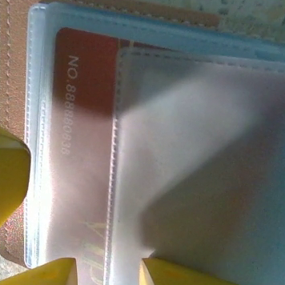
The approach-axis offset between the TCP and the red credit card located at <83, 83> is 1.4 cm.
The Euclidean distance from the gripper fingertips to the holder located at <13, 66> is 7.2 cm.
In the camera picture, the vertical way to aim at the red credit card located at <83, 83> is up.
The TCP must translate sideways to align with the red credit card located at <83, 83>, by 0.7 cm left.
